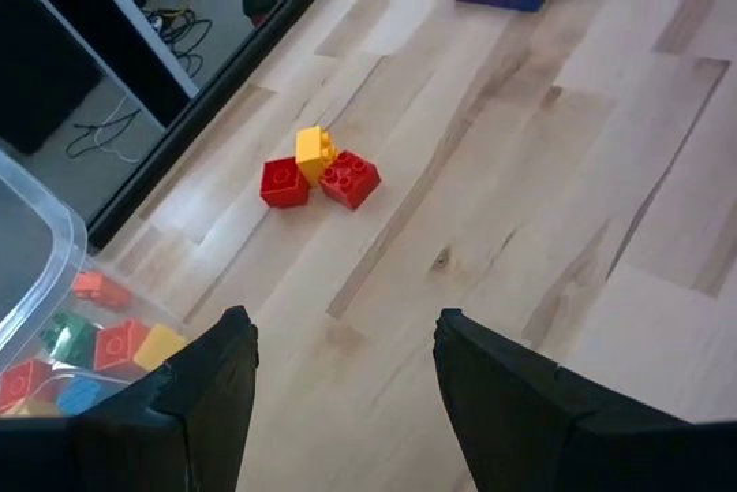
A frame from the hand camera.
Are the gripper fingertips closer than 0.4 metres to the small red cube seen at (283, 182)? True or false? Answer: true
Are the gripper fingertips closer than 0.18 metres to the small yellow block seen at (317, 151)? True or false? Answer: false
